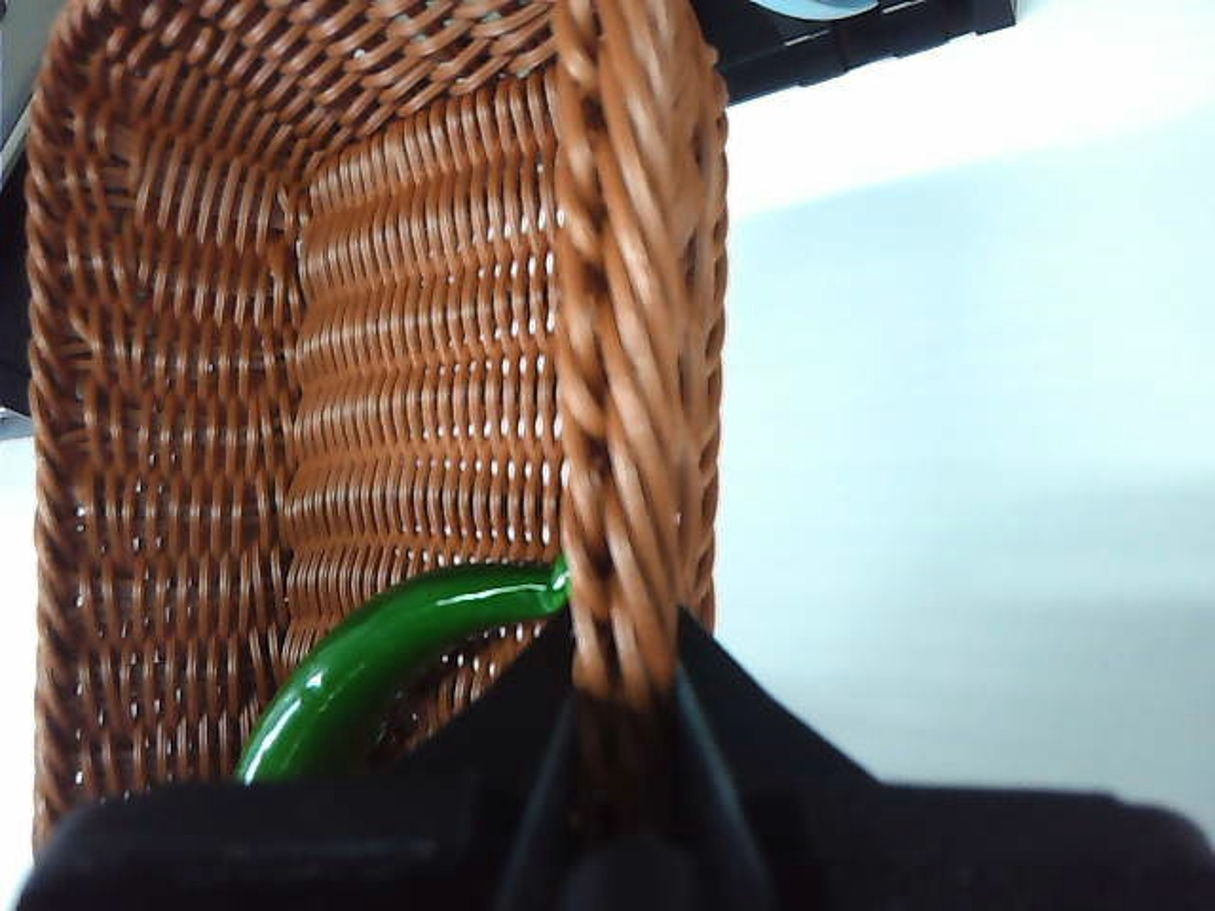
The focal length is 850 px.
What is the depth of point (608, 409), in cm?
10.7
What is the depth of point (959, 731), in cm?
26.5
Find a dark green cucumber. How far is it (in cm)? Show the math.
Pixel: (388, 663)
Edge pixels: (235, 769), (519, 566)
Size in pixels = √((519 − 235)² + (769 − 566)²) = 349 px
Real size ≈ 7.2 cm
Distance from the camera = focal length × real size ÷ size in pixels = 850 × 7.2 ÷ 349 = 17.5 cm
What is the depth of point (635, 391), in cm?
10.6
